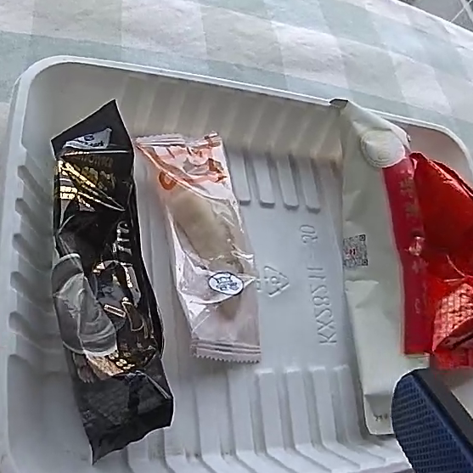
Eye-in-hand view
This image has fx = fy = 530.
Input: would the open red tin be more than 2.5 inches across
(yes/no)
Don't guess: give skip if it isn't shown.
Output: skip
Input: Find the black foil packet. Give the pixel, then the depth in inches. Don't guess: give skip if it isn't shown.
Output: (108, 301), 7.5 inches
